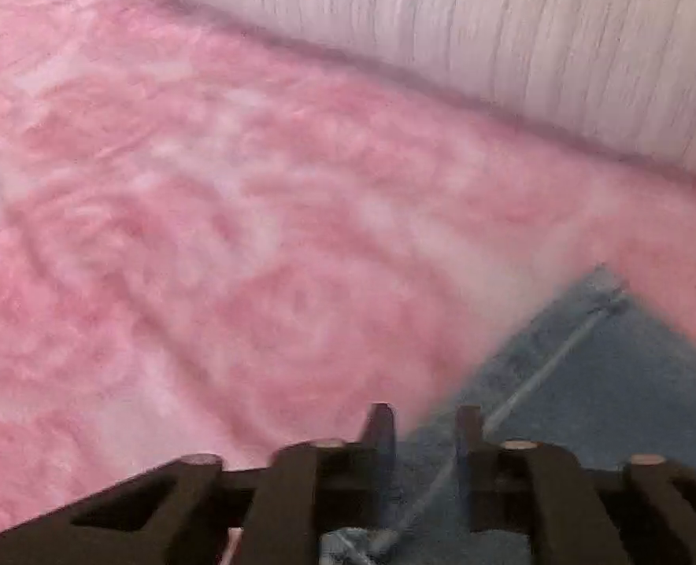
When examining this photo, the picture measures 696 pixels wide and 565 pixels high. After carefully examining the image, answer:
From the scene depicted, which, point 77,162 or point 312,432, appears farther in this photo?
point 77,162

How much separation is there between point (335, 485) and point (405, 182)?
0.202 meters

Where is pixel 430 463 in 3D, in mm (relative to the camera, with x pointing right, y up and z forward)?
(24, -54, 168)

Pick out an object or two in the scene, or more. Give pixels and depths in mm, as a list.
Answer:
- pink rose-patterned blanket (127, 214): 258 mm
- lilac ribbed duvet (483, 35): 316 mm
- denim garment (600, 404): 190 mm

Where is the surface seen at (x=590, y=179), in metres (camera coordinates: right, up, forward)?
(0.130, 0.056, 0.294)

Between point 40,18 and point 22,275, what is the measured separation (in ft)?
1.095

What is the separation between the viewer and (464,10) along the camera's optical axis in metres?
0.315

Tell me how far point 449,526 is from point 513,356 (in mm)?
74

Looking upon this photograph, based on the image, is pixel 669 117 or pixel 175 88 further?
pixel 175 88

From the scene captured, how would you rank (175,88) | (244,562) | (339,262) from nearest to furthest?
(244,562)
(339,262)
(175,88)

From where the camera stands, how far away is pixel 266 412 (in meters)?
0.190

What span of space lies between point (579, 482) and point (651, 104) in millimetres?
279

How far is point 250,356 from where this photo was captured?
20.6cm

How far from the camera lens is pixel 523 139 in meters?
0.318

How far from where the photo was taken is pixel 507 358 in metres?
0.205

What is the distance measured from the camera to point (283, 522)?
7.9 centimetres

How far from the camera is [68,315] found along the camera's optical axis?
8.43 inches

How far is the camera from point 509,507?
0.324 feet
